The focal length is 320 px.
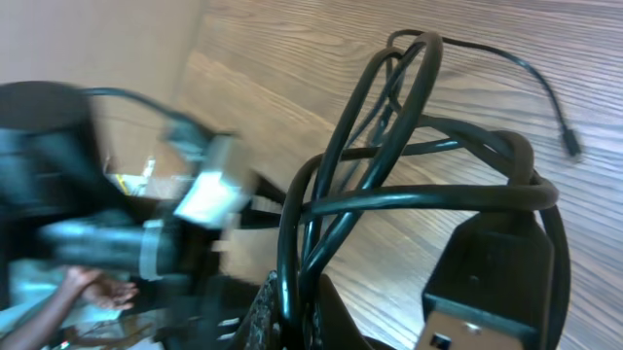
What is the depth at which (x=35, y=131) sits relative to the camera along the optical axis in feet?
0.510

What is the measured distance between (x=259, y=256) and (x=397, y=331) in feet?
0.869

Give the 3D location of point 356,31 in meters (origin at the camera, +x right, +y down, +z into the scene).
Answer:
(0.072, -0.213, 0.473)

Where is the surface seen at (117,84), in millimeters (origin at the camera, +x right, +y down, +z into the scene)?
(-453, -211, 741)

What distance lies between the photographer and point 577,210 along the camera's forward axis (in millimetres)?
291

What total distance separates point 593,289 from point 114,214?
15.61 inches

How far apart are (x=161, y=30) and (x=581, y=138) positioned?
32.42 inches

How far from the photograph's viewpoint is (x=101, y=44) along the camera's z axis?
26.93 inches

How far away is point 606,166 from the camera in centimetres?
28.1

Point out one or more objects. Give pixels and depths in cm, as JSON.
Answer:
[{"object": "small plug", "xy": [572, 146], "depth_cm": 29.8}]

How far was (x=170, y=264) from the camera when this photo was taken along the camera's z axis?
0.214 metres

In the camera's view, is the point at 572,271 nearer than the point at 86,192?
No

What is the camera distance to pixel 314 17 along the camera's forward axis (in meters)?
0.531

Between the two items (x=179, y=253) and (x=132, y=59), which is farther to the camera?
(x=132, y=59)

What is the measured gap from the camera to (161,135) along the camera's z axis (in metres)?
0.858

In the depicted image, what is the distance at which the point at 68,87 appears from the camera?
18.4 cm

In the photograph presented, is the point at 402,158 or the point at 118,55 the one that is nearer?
the point at 402,158

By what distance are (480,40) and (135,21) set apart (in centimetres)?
71.0
